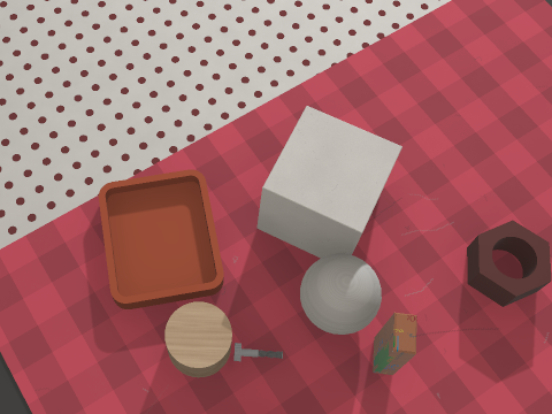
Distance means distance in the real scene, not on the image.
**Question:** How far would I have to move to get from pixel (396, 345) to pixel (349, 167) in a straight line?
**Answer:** Approx. 4 inches.

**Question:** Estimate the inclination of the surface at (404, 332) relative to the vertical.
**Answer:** Approx. 90°.

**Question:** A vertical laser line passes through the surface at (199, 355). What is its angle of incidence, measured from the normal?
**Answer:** Approx. 0°.

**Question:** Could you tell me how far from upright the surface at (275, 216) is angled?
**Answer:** Approx. 0°.

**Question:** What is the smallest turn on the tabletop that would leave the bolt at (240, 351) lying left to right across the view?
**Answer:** Approx. 2°.

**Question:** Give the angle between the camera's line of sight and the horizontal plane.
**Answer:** Approx. 66°.

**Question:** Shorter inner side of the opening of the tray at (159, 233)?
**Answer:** Approx. 2 inches.

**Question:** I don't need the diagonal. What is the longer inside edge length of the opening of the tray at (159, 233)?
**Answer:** Approx. 3 inches.

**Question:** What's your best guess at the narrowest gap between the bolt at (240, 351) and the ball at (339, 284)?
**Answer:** Approx. 1 inch.

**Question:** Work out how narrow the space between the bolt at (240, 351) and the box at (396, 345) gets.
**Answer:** Approx. 2 inches.

